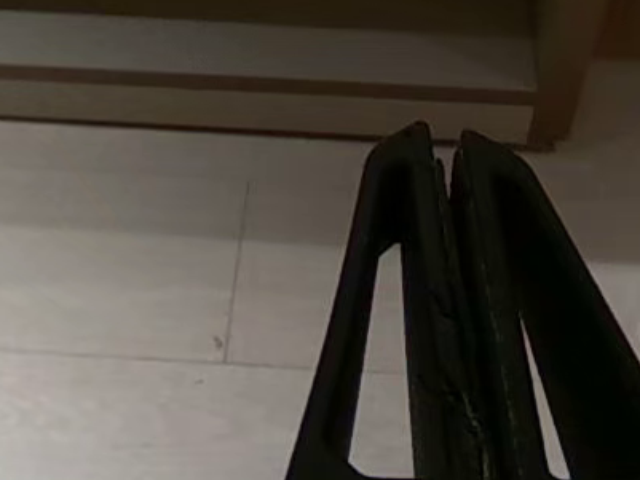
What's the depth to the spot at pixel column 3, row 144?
978 mm

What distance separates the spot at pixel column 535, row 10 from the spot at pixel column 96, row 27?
414 mm

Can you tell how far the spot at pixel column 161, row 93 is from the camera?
948 mm

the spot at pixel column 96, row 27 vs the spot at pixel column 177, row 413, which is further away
the spot at pixel column 96, row 27

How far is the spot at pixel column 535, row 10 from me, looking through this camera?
972 mm

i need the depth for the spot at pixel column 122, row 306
869 mm

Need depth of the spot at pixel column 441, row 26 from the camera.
970 mm

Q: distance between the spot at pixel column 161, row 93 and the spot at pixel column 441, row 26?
269 mm

